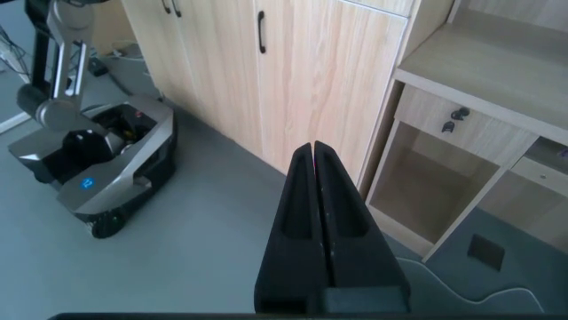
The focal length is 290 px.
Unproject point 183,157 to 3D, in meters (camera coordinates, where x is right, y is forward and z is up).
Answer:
(-0.448, 1.316, 0.034)

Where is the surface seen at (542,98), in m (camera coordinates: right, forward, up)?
(0.558, 0.621, 0.144)

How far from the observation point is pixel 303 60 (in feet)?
2.720

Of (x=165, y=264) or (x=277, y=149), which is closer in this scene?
(x=165, y=264)

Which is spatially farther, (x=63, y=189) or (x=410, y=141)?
(x=410, y=141)

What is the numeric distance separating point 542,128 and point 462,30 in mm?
377

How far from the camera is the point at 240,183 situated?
4.042 feet

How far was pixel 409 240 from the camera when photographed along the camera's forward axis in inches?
42.21

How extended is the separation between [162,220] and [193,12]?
76.2 centimetres

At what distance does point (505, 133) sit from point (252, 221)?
2.717 feet

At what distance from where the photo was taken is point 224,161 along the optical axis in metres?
1.303

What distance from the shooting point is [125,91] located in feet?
5.177

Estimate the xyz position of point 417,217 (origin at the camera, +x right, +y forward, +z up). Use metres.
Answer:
(0.495, 1.066, -0.190)

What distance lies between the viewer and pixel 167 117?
1.174 metres

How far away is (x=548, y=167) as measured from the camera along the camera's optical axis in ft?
2.065

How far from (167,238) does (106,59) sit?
1.313 m

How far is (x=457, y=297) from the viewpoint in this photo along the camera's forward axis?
100.5cm

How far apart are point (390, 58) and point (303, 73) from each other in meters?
0.261

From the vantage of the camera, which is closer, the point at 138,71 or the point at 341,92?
the point at 341,92

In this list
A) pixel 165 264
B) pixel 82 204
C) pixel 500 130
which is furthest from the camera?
pixel 165 264

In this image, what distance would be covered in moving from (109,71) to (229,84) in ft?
3.323

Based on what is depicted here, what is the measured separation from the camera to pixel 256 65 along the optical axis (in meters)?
0.956

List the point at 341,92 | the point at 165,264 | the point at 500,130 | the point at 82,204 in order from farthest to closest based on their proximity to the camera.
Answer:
the point at 165,264, the point at 82,204, the point at 341,92, the point at 500,130
